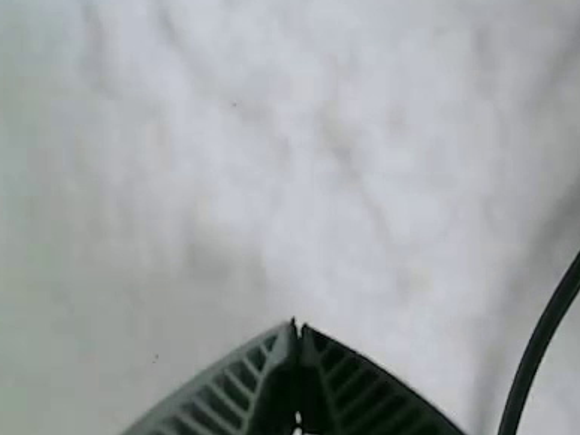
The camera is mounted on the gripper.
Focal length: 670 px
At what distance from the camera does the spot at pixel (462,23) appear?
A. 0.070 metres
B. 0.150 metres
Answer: B.
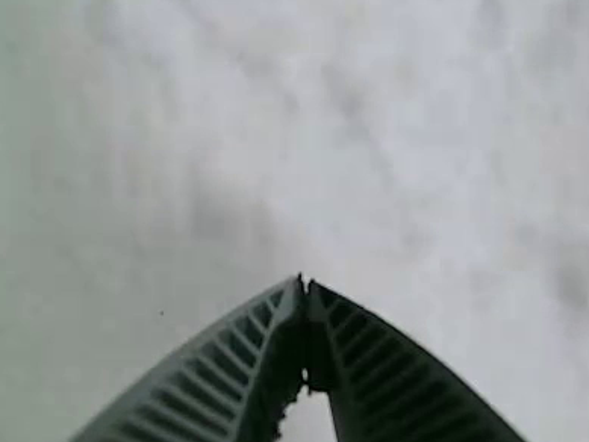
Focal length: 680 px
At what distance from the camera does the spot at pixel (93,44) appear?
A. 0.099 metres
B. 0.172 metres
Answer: B.
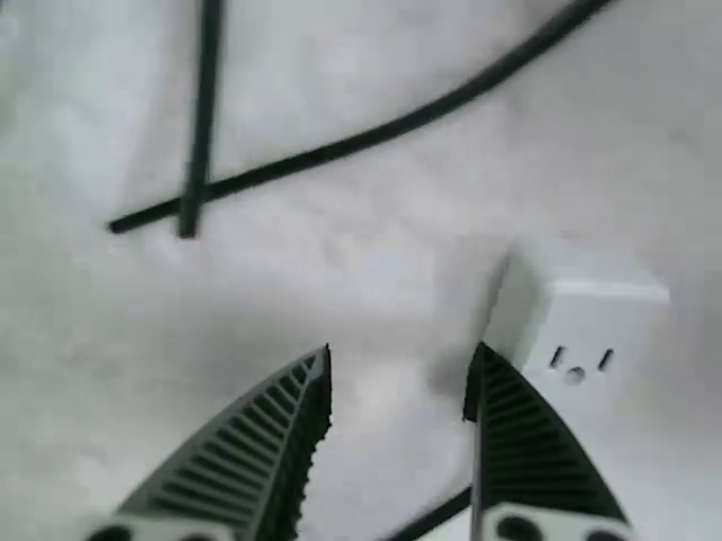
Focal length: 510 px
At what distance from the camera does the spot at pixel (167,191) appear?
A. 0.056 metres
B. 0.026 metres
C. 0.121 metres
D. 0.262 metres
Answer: C.
